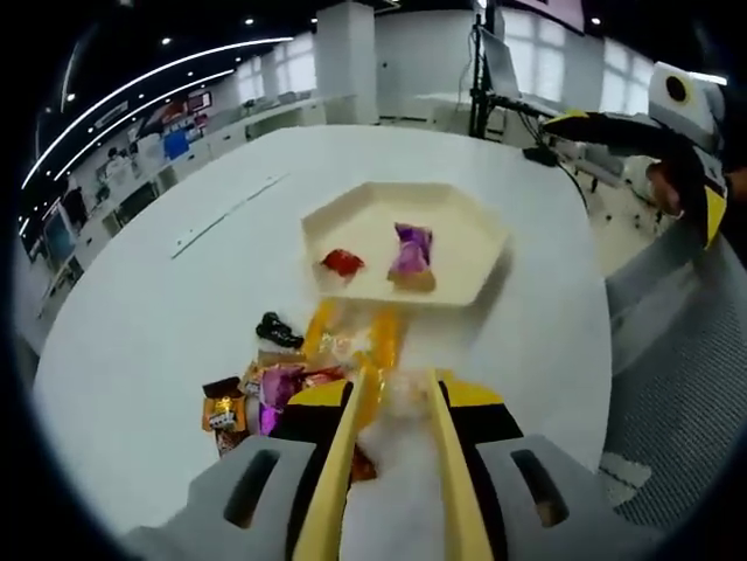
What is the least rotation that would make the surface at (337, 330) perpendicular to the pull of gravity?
6 degrees
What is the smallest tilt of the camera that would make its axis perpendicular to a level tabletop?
44 degrees
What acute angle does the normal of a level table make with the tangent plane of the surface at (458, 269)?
89 degrees
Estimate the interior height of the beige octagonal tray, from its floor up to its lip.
2.8cm
